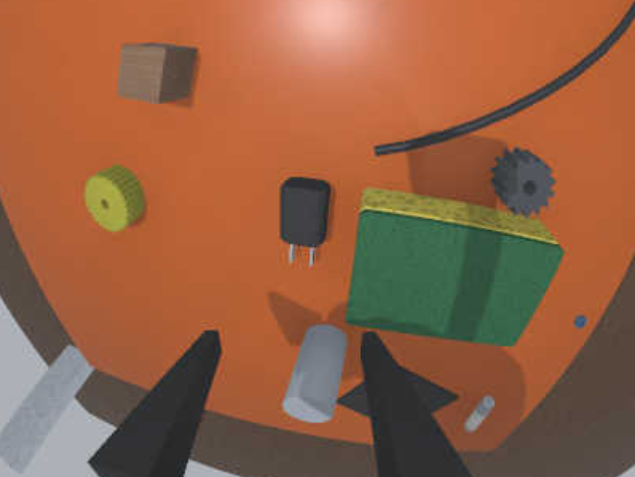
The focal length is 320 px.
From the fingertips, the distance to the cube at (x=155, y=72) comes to sixteen centimetres.
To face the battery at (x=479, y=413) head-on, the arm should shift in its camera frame down.
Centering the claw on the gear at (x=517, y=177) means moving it eleven centimetres right and nine centimetres up.
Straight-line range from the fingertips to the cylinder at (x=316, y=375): five centimetres.
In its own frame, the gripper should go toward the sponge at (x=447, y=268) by eight centimetres right and four centimetres up.
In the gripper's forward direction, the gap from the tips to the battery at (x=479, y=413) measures four centimetres.
